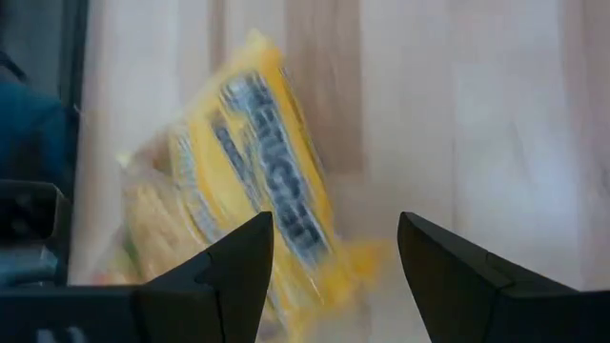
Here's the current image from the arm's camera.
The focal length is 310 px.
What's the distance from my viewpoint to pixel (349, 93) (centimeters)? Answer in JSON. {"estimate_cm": 16.7}
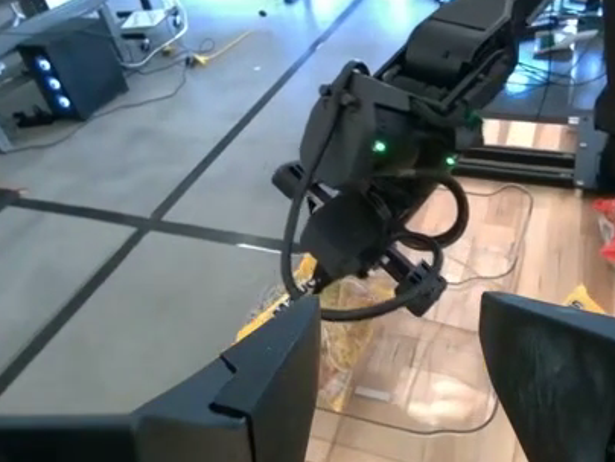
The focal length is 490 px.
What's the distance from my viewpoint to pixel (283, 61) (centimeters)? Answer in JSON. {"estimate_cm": 363.2}
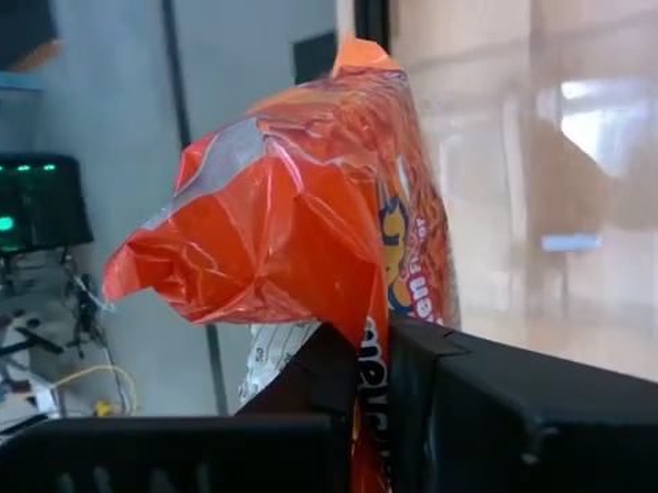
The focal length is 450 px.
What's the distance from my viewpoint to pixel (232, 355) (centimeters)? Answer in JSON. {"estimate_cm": 166.3}
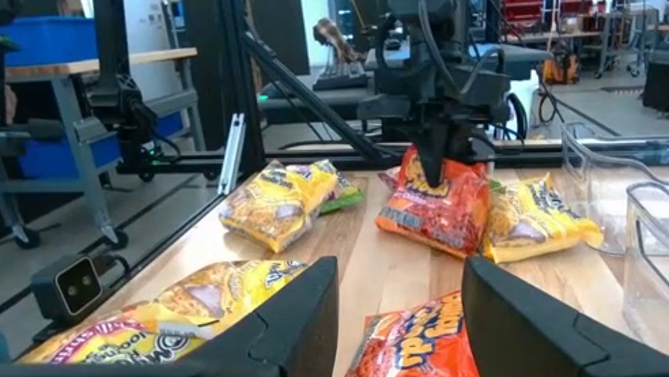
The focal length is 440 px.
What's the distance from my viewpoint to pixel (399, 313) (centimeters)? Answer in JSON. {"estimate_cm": 30.6}
